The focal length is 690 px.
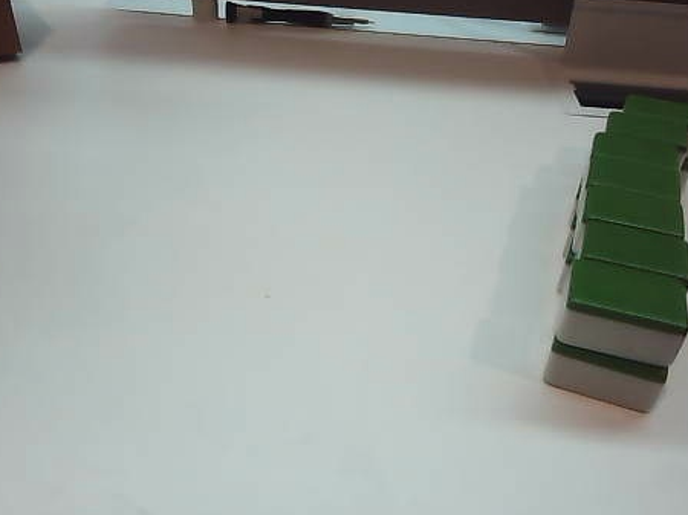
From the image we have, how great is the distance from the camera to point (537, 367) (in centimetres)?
29.9

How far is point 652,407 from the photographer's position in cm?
28.0

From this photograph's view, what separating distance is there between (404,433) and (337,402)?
30mm

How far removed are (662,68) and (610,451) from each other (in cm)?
44.4

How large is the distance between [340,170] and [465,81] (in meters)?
0.190

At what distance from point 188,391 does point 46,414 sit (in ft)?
0.174

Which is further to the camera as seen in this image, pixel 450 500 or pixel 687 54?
pixel 687 54

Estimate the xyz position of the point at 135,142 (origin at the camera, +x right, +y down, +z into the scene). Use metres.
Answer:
(-0.134, -0.073, 0.450)

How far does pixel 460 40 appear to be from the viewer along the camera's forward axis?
2.135ft

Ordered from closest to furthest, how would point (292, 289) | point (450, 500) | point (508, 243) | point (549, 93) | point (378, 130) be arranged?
point (450, 500)
point (292, 289)
point (508, 243)
point (378, 130)
point (549, 93)

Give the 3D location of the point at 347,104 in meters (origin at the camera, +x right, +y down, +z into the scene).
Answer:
(0.003, -0.112, 0.520)

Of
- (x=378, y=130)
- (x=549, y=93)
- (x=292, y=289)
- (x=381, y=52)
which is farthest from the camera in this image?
(x=381, y=52)

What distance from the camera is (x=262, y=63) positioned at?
1.901 feet

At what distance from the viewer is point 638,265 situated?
0.289 m

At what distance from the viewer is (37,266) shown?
0.336 metres

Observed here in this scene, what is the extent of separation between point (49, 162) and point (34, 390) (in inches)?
7.70

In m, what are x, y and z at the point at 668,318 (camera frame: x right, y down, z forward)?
(0.121, 0.023, 0.261)

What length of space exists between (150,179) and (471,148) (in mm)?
209

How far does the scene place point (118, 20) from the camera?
645 millimetres

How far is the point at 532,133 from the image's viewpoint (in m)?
0.495

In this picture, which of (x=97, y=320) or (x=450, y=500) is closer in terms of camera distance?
(x=450, y=500)

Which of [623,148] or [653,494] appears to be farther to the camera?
[623,148]

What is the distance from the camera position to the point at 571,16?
62.3cm
